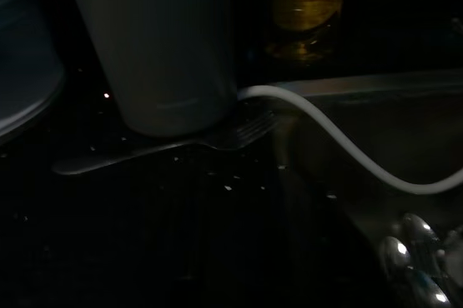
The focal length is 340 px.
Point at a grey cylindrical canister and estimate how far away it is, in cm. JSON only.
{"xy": [157, 16], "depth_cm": 21.7}
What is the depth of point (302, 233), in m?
0.20
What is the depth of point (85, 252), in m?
0.19
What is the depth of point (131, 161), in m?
0.26
